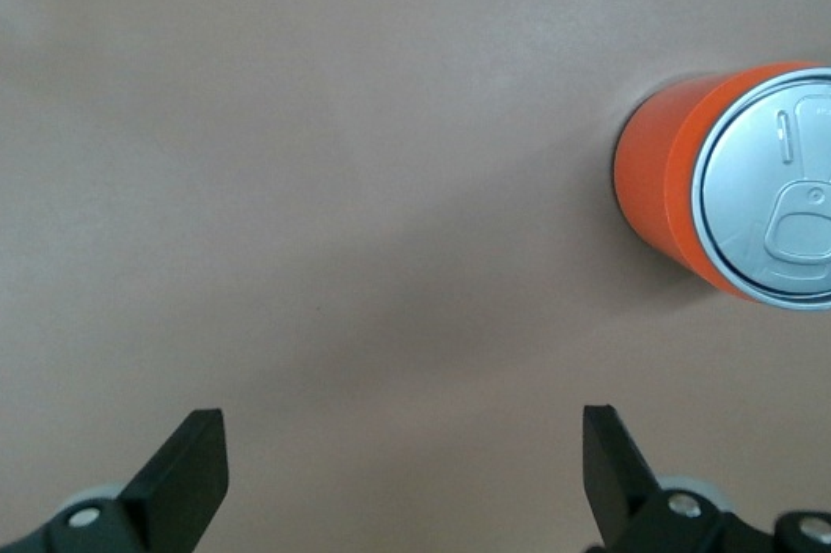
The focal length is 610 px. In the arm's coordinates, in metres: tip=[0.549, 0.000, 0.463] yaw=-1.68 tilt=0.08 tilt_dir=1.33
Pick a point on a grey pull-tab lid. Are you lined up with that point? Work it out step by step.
Grey pull-tab lid: at (816, 179)
Where the gripper would land: (467, 204)
Gap right in the image: about 0.242 m
Gap up in the image: about 0.041 m
Image right, in the arm's axes = (cos(yaw), sin(yaw)) = (cos(-1.68), sin(-1.68)) = (-0.109, -0.994)
Image up, in the arm's axes = (-sin(yaw), cos(yaw)) = (0.994, -0.109)
Move = gap right * image right + gap up * image up = 0.242 * (-0.109, -0.994) + 0.041 * (0.994, -0.109) = (0.014, -0.245) m
Target = tip + move = (0.549, 0.000) + (0.014, -0.245) = (0.563, -0.245) m
Distance to move = sqrt(0.014^2 + (-0.245)^2) = 0.245 m
Lined up (within 0.02 m)? 0.245 >= 0.02, so no
